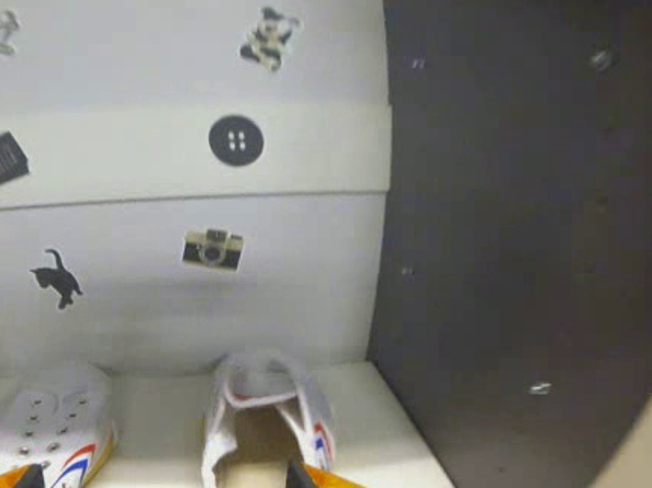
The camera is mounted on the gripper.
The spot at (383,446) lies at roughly 0.297 m from the camera.
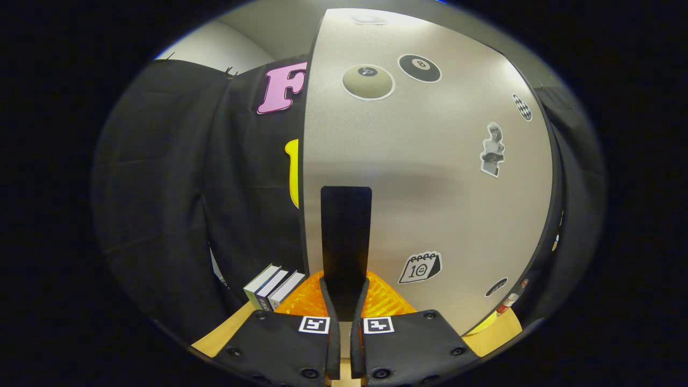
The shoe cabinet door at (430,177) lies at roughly 0.153 m from the camera.
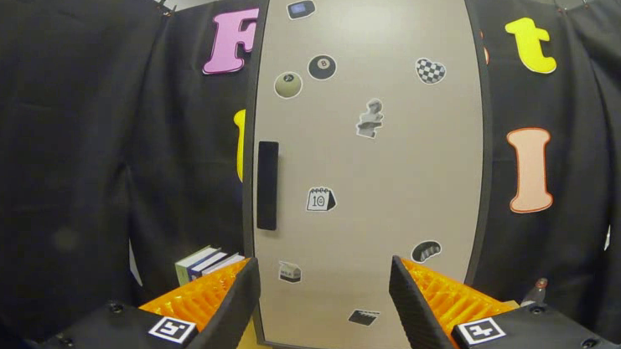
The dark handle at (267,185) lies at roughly 0.411 m from the camera.
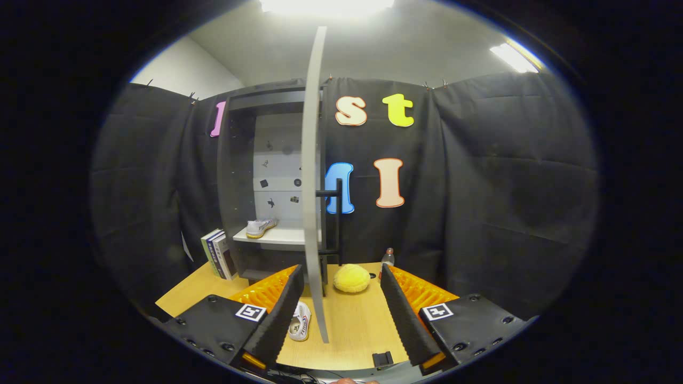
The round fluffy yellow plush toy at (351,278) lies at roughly 0.659 m from the camera.
